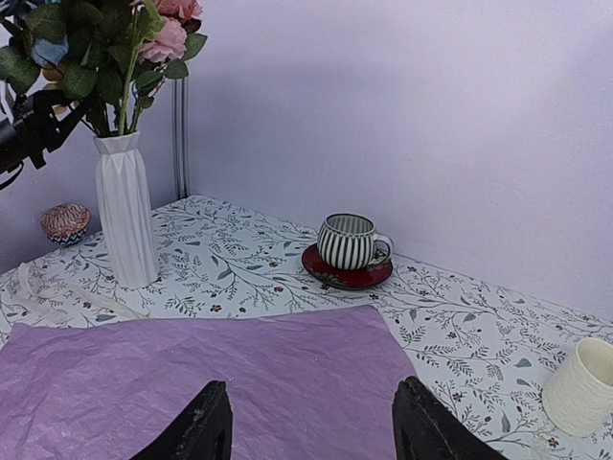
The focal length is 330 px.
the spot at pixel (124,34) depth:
277 mm
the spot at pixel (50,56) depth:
224 mm
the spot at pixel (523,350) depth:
384 mm
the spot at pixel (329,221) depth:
561 mm
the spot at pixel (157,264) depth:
492 mm
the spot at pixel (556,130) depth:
403 mm
